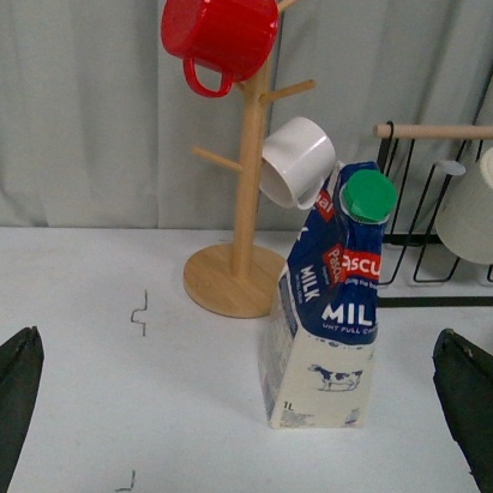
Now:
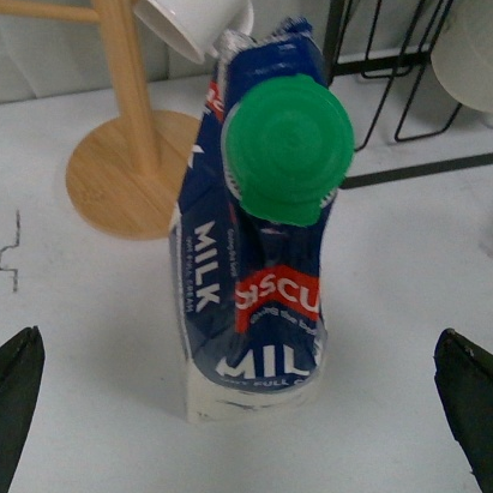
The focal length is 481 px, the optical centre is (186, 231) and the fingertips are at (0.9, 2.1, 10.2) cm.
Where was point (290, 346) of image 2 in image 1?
[363, 303]
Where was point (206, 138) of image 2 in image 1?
[312, 223]
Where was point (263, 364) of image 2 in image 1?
[348, 314]
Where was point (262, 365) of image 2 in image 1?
[347, 314]
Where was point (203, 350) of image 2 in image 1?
[311, 314]
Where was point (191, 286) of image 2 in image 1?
[300, 293]
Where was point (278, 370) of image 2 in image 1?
[355, 320]
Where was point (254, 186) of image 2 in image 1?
[357, 204]
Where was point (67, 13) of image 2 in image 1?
[229, 162]
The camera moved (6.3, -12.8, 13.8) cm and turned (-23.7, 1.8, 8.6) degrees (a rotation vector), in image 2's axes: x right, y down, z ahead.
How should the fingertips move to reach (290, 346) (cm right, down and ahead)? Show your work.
Same point in image 1: (363, 303)
Lens distortion: small
Corrected for the turn = (363, 303) rotated by (23.7, -1.8, -8.6) degrees = (346, 74)
Parallax in y = 74 − 346 = -272 px
Pixels from centre = 74 − 231 = -157 px
Depth = (focal length × move down − pixels from centre × move ahead) ÷ parallax = (481 × (-12.8) − (-157) × 13.8) ÷ (-272) = (-6156.8 − (-2166.6)) ÷ (-272) = -3990.2 ÷ (-272) = 14.7 cm
Right of the camera = (x − centre x) × depth ÷ focal length = (290 − 186) × 14.7 ÷ 481 = 3.2 cm
Down from the camera = (y − centre y) × depth ÷ focal length = (346 − 231) × 14.7 ÷ 481 = 3.5 cm
Offset = (right, down, depth) − fingertips = (3.2, 3.5, 14.7) − (0.9, 2.1, 10.2) = (2.3, 1.4, 4.5) cm
Between the fingers? no
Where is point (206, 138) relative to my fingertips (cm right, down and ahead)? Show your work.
Same point in image 1: (312, 223)
Lens distortion: small
Corrected for the turn = (312, 223) rotated by (23.7, -1.8, -8.6) degrees = (290, -9)
Parallax in y = -9 − 138 = -147 px
Pixels from centre = -9 − 231 = -240 px
Depth = (focal length × move down − pixels from centre × move ahead) ÷ parallax = (481 × (-12.8) − (-240) × 13.8) ÷ (-147) = (-6156.8 − (-3312)) ÷ (-147) = -2844.8 ÷ (-147) = 19.4 cm
Right of the camera = (x − centre x) × depth ÷ focal length = (206 − 186) × 19.4 ÷ 481 = 0.8 cm
Down from the camera = (y − centre y) × depth ÷ focal length = (138 − 231) × 19.4 ÷ 481 = -3.8 cm
Offset = (right, down, depth) − fingertips = (0.8, -3.8, 19.4) − (0.9, 2.1, 10.2) = (-0.1, -5.9, 9.2) cm
Between the fingers? no
